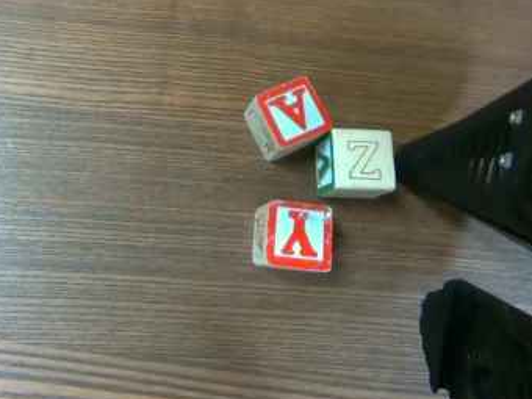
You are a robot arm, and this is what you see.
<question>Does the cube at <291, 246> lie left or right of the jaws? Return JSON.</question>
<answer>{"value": "right"}</answer>
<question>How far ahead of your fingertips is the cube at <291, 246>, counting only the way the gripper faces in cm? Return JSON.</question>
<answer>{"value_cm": 11.0}</answer>
